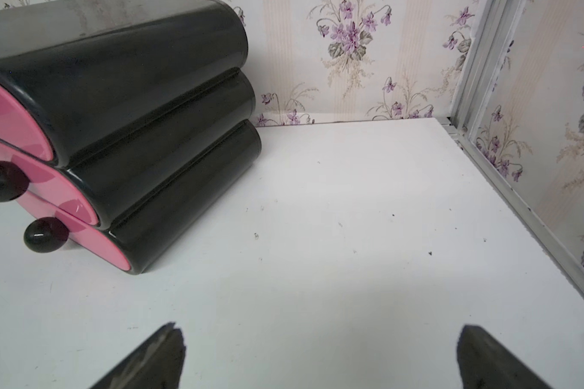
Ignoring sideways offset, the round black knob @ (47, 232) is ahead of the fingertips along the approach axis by 14 cm.
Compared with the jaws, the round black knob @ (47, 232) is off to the left.
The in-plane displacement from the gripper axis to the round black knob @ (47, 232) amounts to 24 cm to the left and 7 cm down.
